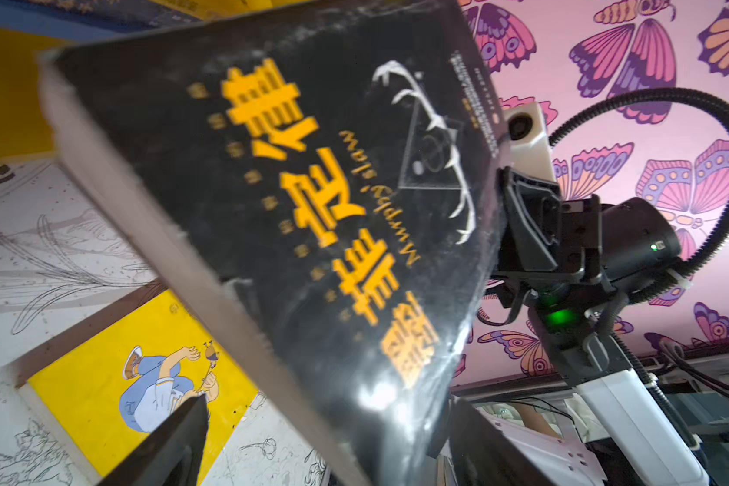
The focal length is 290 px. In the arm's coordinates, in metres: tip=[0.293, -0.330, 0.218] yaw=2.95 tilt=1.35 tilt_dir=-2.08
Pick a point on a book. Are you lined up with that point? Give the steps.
Book: at (283, 147)
Where the gripper would land if lowered vertically: (50, 474)
Offset right in the image ≈ -0.060 m (as if seen from straight overhead; perspective puts the point's pixel right of the landing spot)
Offset up in the image ≈ 0.039 m
Image right, in the arm's axes = (cos(yaw), sin(yaw)) = (cos(2.95), sin(2.95)) = (-0.982, 0.190)
Image up, in the arm's axes = (-sin(yaw), cos(yaw)) = (-0.190, -0.982)
Move = offset right × image right + offset up × image up = -0.060 × (-0.982, 0.190) + 0.039 × (-0.190, -0.982) = (0.052, -0.050) m
Goal = tip + move = (0.293, -0.330) + (0.052, -0.050) = (0.345, -0.380) m
Length of the move = √(0.052² + (-0.050)²) = 0.072 m
Lined up (within 0.02 m)? 0.072 ≥ 0.02, so no
